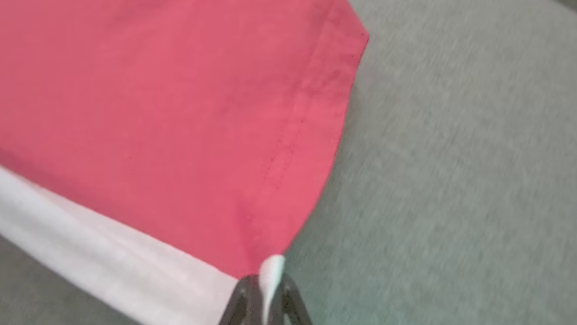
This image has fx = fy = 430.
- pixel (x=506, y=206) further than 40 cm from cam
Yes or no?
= No
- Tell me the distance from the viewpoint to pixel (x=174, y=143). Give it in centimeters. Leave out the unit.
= 15.7
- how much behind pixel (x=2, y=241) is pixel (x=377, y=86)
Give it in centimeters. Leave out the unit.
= 7.2
